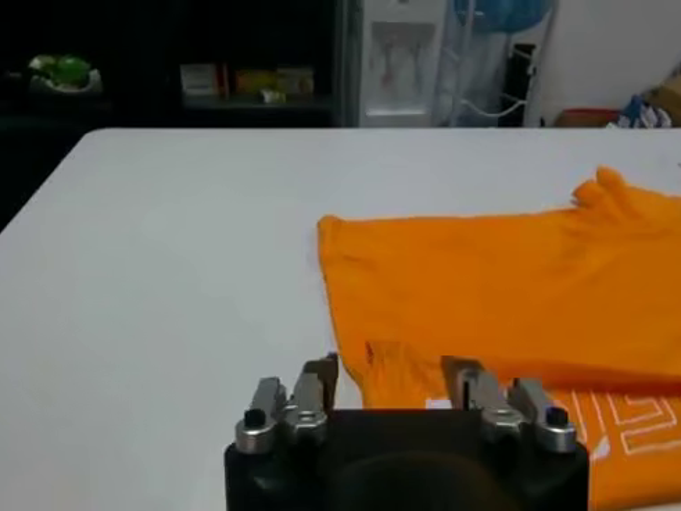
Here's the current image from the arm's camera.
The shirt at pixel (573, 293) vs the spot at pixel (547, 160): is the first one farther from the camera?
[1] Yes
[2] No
[2] No
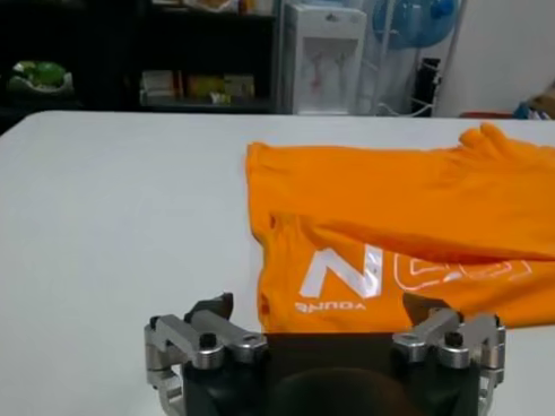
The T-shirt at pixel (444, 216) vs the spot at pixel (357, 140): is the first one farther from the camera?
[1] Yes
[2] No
[2] No
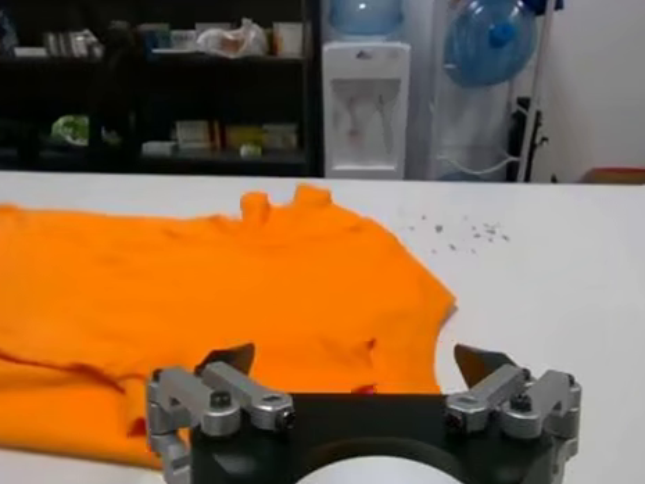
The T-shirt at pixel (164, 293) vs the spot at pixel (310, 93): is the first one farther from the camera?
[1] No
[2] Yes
[1] No
